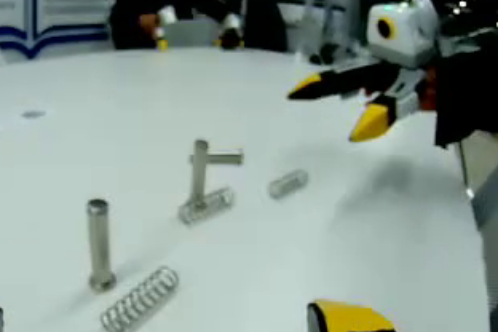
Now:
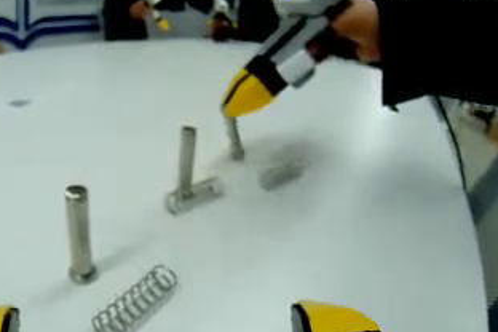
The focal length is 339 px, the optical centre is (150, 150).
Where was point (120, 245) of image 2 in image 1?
[136, 253]
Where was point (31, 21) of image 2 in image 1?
[39, 30]
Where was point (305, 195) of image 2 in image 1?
[313, 204]
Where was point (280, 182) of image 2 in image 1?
[288, 191]
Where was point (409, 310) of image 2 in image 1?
[412, 314]
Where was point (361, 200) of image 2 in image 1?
[367, 208]
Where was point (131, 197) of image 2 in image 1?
[145, 207]
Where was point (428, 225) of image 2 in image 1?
[432, 232]
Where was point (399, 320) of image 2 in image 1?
[403, 323]
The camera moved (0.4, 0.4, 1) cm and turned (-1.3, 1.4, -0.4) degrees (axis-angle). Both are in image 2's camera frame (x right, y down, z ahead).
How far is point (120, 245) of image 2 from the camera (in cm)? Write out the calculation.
In image 1: (136, 253)
Lens distortion: small
Corrected for the turn = (136, 253) rotated by (1.3, -1.4, 0.4) degrees = (127, 245)
Shift in x = 127 - 120 = 7 px, too small to triangulate
Depth by eye ≈ 21.3 cm
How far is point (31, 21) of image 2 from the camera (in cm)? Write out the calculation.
In image 1: (39, 30)
Lens distortion: too large to triangulate
Depth by eye ≈ 215.9 cm
